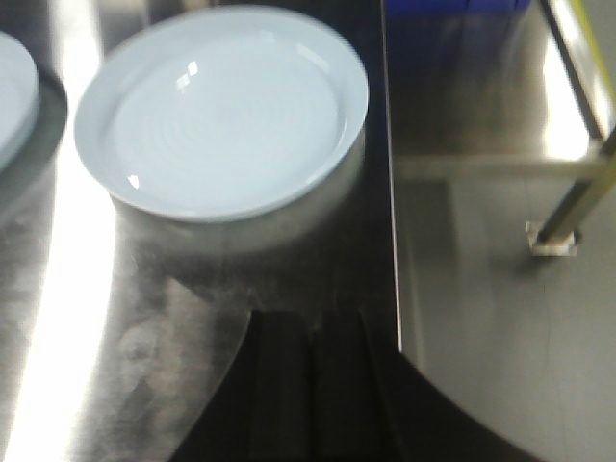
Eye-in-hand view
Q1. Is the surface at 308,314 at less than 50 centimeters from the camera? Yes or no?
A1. yes

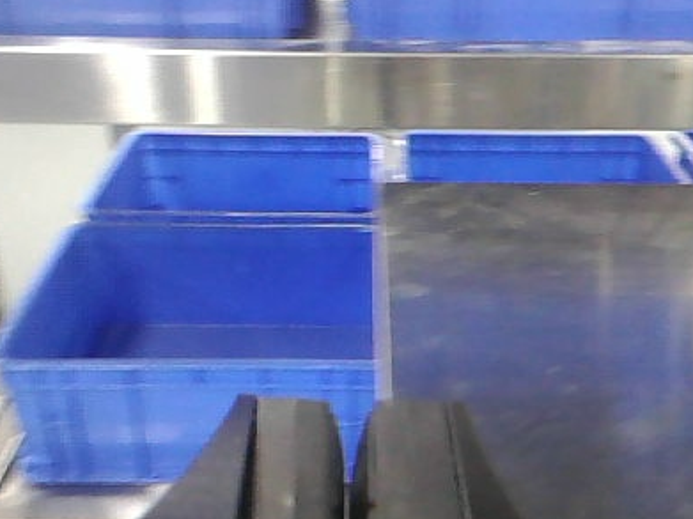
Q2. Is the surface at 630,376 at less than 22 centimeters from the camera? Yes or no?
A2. no

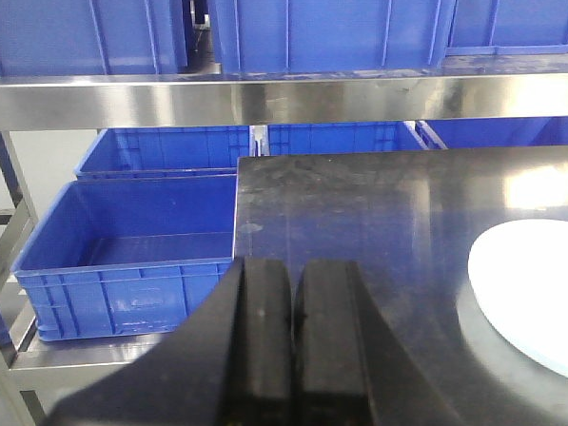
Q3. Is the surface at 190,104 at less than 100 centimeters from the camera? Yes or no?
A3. yes

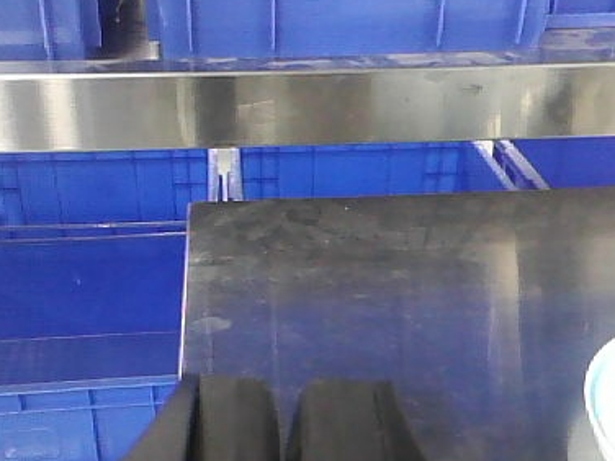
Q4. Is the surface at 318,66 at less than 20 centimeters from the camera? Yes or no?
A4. no

